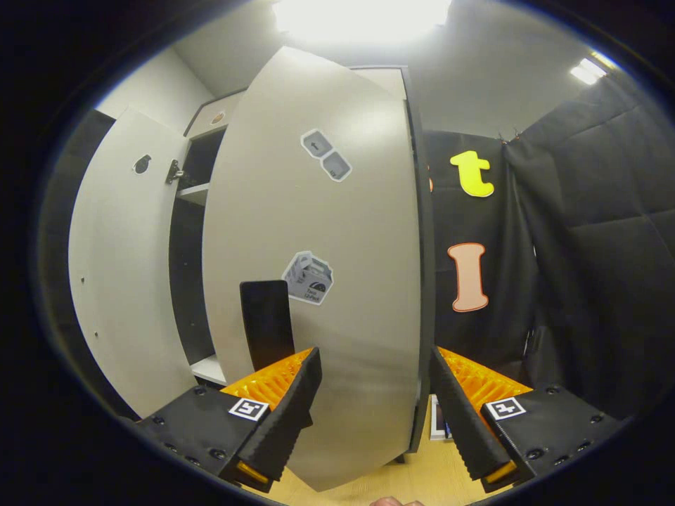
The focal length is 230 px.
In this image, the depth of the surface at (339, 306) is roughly 27 centimetres.
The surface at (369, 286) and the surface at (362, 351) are 10 centimetres apart.
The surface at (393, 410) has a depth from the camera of 25 centimetres.
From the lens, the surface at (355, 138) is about 28 centimetres away.
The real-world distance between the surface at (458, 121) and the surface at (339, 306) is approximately 118 centimetres.
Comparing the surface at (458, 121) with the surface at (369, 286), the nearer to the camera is the surface at (369, 286).
